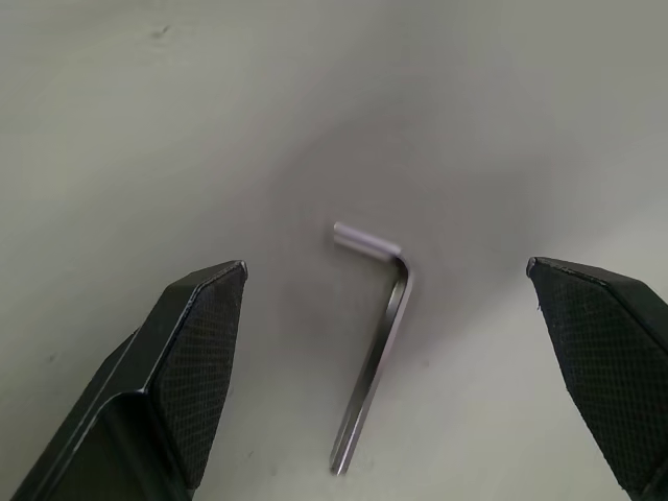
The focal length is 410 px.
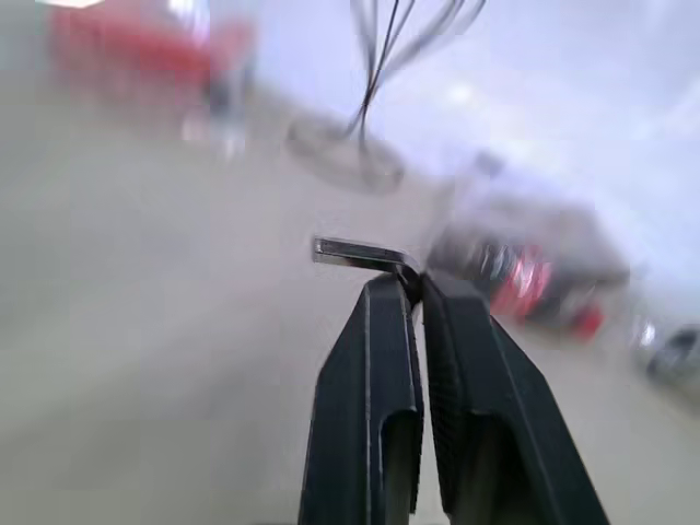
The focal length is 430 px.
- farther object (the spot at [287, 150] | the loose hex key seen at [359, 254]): the spot at [287, 150]
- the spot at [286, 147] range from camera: 51.5 cm
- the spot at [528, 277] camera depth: 38.0 cm
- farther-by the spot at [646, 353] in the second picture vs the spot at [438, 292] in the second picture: 33.0 cm
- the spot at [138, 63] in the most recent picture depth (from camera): 44.8 cm
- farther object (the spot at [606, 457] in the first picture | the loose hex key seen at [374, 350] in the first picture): the loose hex key seen at [374, 350] in the first picture
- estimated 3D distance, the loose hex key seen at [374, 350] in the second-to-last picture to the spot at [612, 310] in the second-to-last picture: 6.5 cm
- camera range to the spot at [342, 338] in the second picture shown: 7.3 cm
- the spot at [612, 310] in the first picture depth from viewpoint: 7.0 cm
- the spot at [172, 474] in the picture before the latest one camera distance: 6.5 cm
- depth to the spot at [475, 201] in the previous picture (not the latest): 12.4 cm
